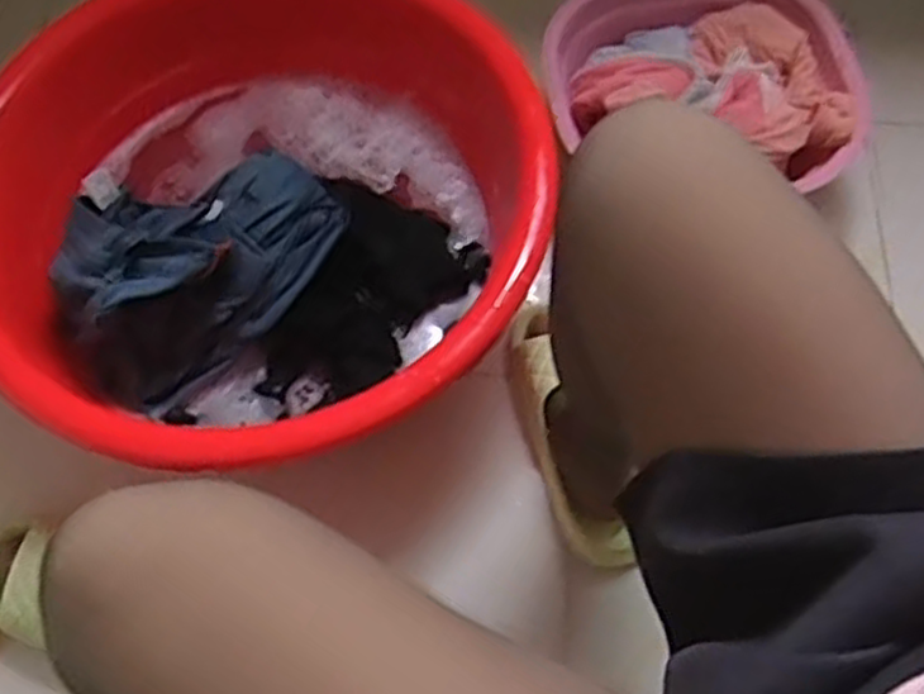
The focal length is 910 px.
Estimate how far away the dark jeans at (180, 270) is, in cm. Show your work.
Edges: (95, 381), (318, 177)
True span ≈ 28.0 cm
Span in pixels = sqrt((318 - 95)^2 + (381 - 177)^2) = 302 px
Depth = focal length * true span / span in pixels = 910 * 28.0 / 302 = 84.4 cm
